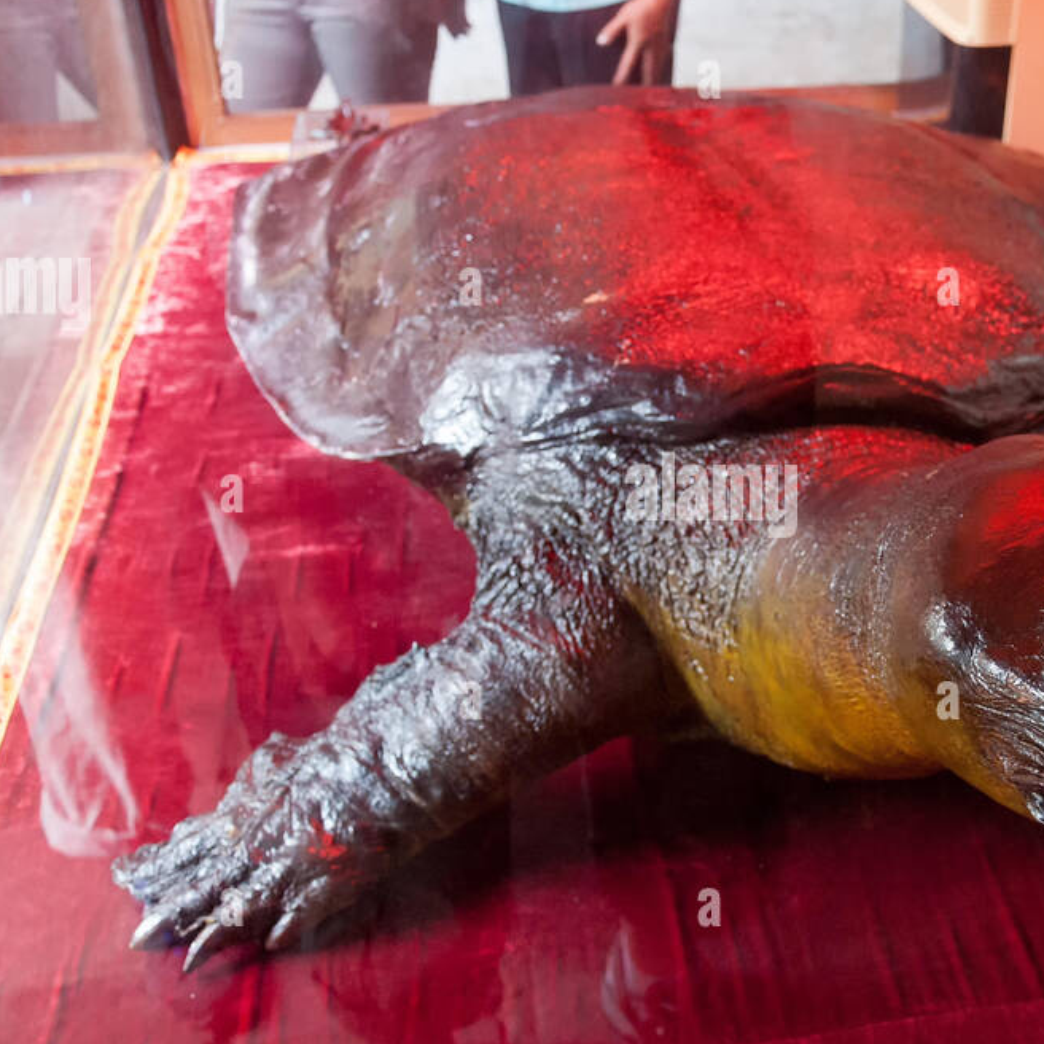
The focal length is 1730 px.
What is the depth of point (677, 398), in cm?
166.8
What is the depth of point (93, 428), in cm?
231.7
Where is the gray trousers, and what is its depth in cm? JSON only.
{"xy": [333, 32], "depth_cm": 277.4}
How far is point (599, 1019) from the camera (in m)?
1.508
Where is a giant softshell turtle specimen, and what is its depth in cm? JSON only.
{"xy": [758, 483], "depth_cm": 163.3}
